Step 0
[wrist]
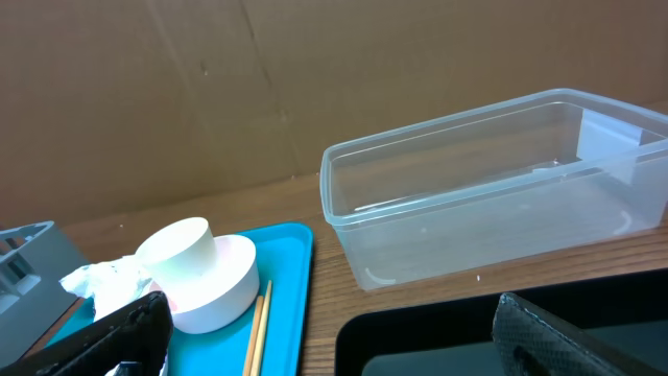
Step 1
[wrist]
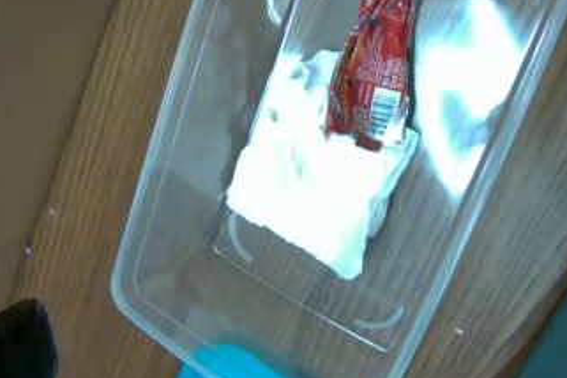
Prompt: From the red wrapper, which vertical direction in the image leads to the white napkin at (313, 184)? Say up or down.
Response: down

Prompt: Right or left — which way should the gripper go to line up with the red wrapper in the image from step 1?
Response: right

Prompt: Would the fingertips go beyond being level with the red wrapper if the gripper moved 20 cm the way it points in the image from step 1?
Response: No.

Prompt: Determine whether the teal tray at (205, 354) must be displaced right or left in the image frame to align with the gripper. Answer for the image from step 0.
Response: right

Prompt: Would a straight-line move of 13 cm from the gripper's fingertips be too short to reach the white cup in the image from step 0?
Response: Yes.

